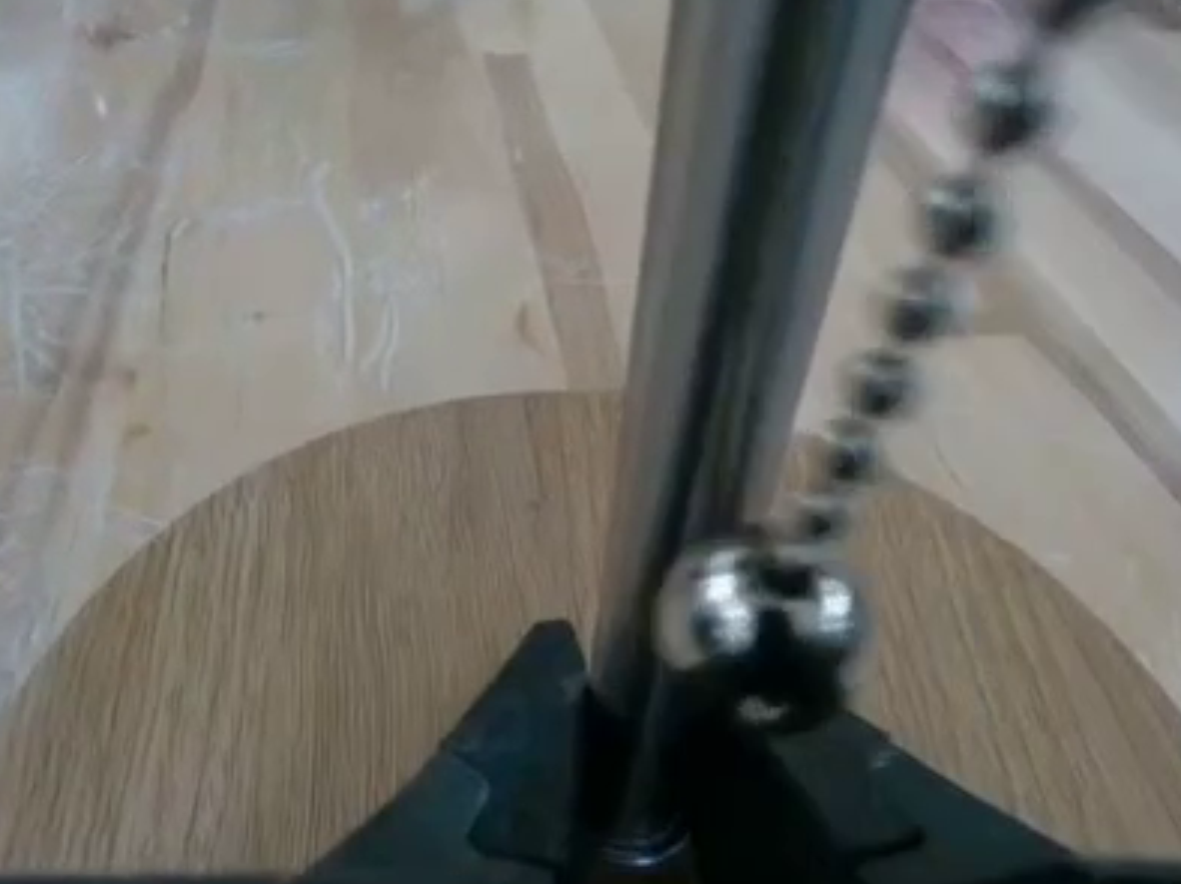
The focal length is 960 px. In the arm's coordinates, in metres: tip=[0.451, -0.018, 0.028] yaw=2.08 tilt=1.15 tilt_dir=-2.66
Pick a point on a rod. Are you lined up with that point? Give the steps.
Rod: at (786, 28)
Spot straight below the gripper: (600, 831)
Error right in the picture: about -0.003 m
Error up in the picture: about -0.011 m, after correcting for the viewing angle (in raw pixels, the point is above the landing spot)
Picture right, in the arm's axes = (cos(yaw), sin(yaw)) = (cos(2.08), sin(2.08)) = (-0.487, 0.873)
Picture up, in the arm's axes = (-sin(yaw), cos(yaw)) = (-0.873, -0.487)
Move = error right * picture right + error up * picture up = -0.003 * (-0.487, 0.873) + (-0.011) * (-0.873, -0.487) = (0.011, 0.003) m
Goal = tip + move = (0.451, -0.018) + (0.011, 0.003) = (0.462, -0.015) m
Distance to move = sqrt(0.011^2 + 0.003^2) = 0.011 m
Lined up (within 0.02 m)? 0.011 < 0.02, so yes
